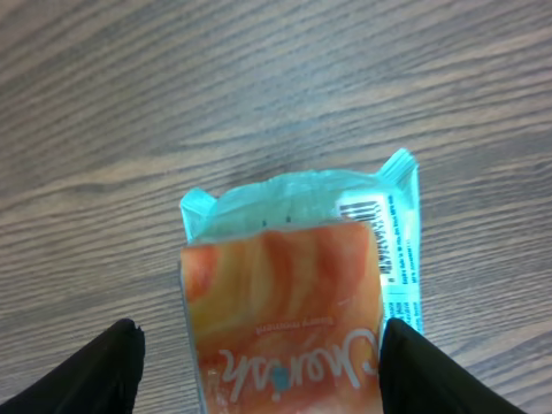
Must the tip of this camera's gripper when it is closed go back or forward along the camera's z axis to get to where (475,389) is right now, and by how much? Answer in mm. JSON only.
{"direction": "back", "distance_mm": 32}

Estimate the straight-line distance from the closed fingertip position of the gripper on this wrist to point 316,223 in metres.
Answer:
0.036

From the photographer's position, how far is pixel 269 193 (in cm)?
13.0

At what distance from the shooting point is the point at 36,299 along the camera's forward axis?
22.9cm

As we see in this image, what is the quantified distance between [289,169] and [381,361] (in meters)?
0.141

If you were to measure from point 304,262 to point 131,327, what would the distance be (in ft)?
0.147

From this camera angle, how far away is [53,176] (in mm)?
223

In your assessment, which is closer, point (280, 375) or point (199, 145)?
point (280, 375)

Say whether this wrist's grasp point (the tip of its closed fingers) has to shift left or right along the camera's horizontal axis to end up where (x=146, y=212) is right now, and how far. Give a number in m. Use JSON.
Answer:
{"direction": "left", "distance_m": 0.073}

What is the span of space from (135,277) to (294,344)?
0.164 meters

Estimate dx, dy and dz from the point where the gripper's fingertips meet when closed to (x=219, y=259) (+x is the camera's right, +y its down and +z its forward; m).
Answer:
(-0.008, -0.021, 0.000)

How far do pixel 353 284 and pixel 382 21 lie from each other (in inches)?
7.03

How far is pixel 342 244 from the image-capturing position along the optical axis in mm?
96

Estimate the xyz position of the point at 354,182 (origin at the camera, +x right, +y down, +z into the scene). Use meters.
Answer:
(0.026, -0.008, 0.128)

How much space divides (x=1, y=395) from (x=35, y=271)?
8.7 cm

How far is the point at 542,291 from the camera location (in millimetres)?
225

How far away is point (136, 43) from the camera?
0.713 feet

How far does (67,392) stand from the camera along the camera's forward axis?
0.059 m

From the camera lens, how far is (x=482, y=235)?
223mm

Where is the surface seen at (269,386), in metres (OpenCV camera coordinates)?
(-0.002, 0.044, 0.090)

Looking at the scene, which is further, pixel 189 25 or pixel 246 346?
pixel 189 25

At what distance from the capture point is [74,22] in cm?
21.7

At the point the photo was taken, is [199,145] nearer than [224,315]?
No

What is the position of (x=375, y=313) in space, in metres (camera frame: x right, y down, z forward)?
(0.024, 0.026, 0.094)

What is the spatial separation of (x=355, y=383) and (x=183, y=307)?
159mm
